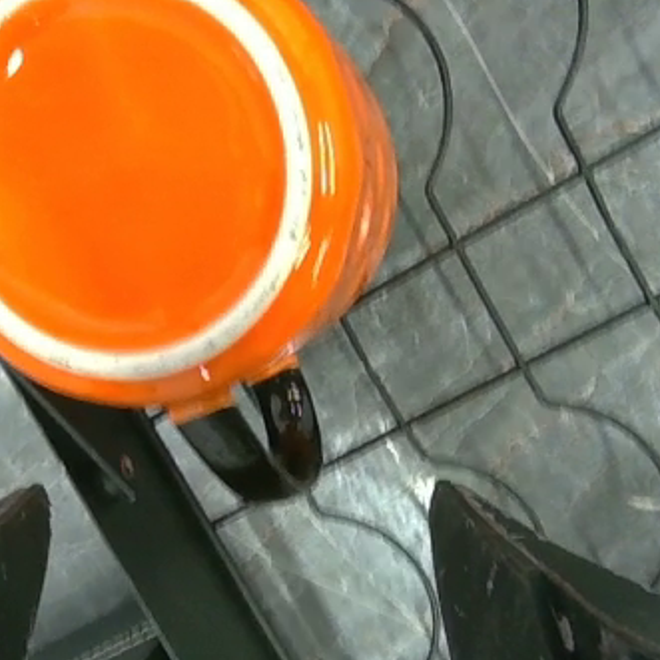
Question: To place the orange mug at the black handle, which direction across the image would it travel, left or right?
Answer: Right.

Question: Does pushing the gripper 2 cm ahead make its fingertips overshoot the orange mug? Yes or no?
Answer: No.

Question: With the black handle as the fixed target, is the orange mug moved down or up in the image?
Answer: Down.

